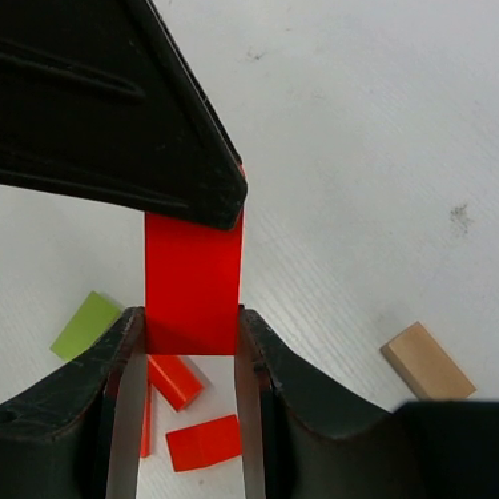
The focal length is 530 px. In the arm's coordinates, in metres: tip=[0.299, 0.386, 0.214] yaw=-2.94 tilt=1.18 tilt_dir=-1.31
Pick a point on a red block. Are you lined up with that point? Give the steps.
Red block: pixel (204, 445)
Where the gripper would land, going straight down: (189, 320)
Offset right in the picture ≈ -0.020 m (measured parallel to the ground, though from here the point appears right of the landing spot)
Offset up in the picture ≈ -0.042 m
Picture right, in the arm's axes = (cos(yaw), sin(yaw)) = (cos(-2.94), sin(-2.94)) = (-0.980, -0.200)
Picture up, in the arm's axes = (-sin(yaw), cos(yaw)) = (0.200, -0.980)
Move = offset right × picture right + offset up × picture up = -0.020 × (-0.980, -0.200) + (-0.042) × (0.200, -0.980) = (0.011, 0.045) m
New position = tip + move = (0.299, 0.386) + (0.011, 0.045) = (0.310, 0.431) m
Length of the move = √(0.011² + 0.045²) = 0.046 m
Lined up (within 0.02 m)? 0.046 ≥ 0.02, so no
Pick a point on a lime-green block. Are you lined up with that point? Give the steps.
Lime-green block: pixel (97, 314)
Where the gripper would land, going straight down: (189, 320)
Offset right in the picture ≈ -0.095 m
Offset up in the picture ≈ 0.042 m
Picture right, in the arm's axes = (cos(yaw), sin(yaw)) = (cos(-2.94), sin(-2.94)) = (-0.980, -0.200)
Picture up, in the arm's axes = (-sin(yaw), cos(yaw)) = (0.200, -0.980)
Move = offset right × picture right + offset up × picture up = -0.095 × (-0.980, -0.200) + 0.042 × (0.200, -0.980) = (0.102, -0.022) m
New position = tip + move = (0.299, 0.386) + (0.102, -0.022) = (0.401, 0.364) m
Length of the move = √(0.102² + (-0.022)²) = 0.104 m
Lined up (within 0.02 m)? 0.104 ≥ 0.02, so no
